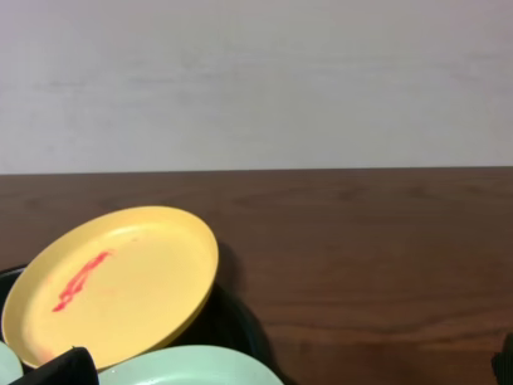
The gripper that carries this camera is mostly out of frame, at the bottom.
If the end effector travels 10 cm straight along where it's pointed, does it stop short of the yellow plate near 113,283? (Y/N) Y
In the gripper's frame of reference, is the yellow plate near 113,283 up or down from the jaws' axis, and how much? down: 12.6 cm
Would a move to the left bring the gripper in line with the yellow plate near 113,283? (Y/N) Y
